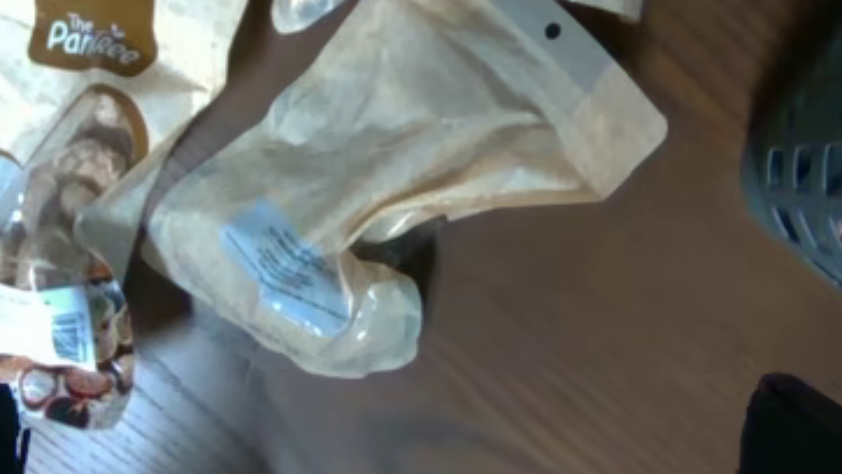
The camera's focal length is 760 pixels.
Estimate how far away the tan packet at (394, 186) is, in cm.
34.6
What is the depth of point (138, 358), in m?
0.373
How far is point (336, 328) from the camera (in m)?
0.317
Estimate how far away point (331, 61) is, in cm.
36.9
